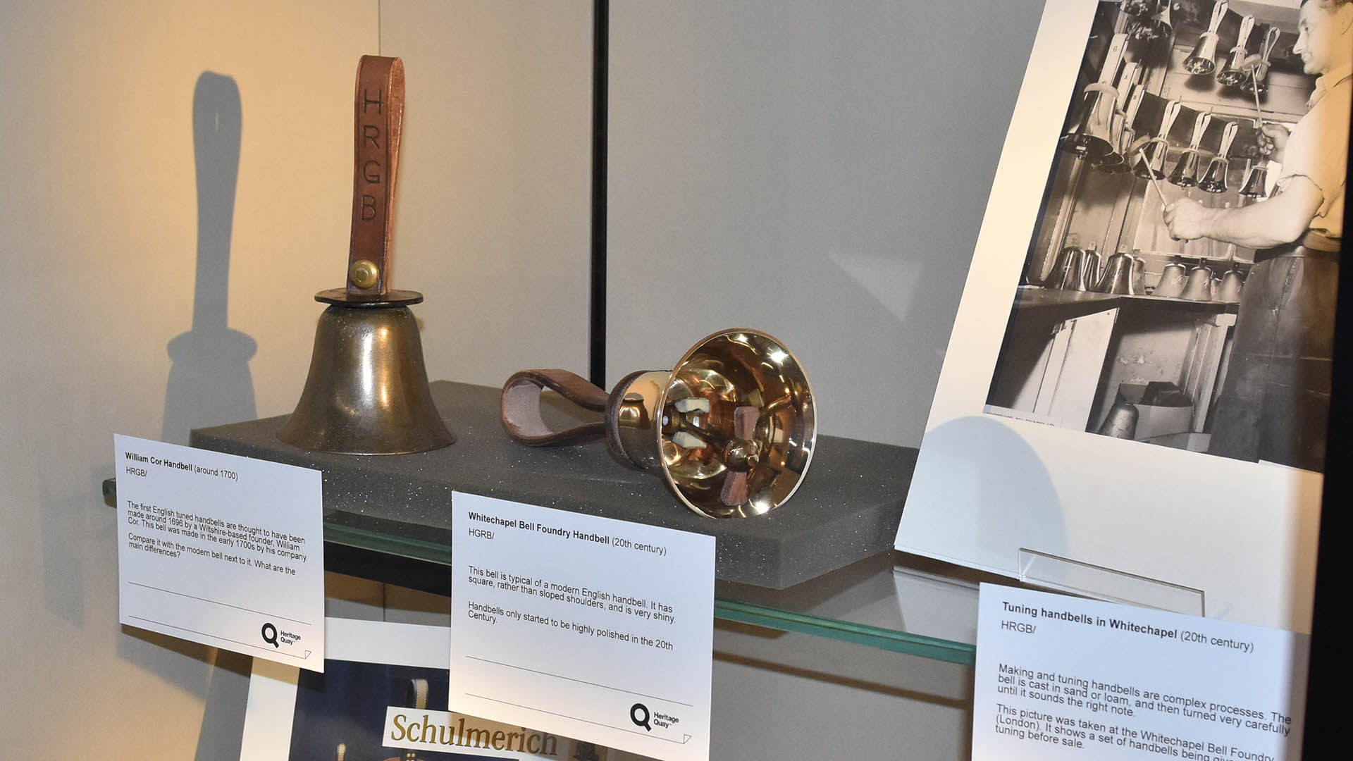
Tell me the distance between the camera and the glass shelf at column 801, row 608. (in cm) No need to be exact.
The camera is 85 centimeters from the glass shelf at column 801, row 608.
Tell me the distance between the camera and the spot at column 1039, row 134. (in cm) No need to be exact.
About 90 centimeters from the camera.
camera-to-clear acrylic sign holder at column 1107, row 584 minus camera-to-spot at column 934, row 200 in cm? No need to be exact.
Looks like -25 centimeters.
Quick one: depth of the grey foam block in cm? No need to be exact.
The grey foam block sits about 94 centimeters away.
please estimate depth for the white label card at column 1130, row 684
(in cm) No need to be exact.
It's 78 centimeters away.
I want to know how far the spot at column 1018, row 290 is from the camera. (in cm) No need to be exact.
Roughly 89 centimeters.
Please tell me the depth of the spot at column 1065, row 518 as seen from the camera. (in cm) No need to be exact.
Depth: 84 centimeters.
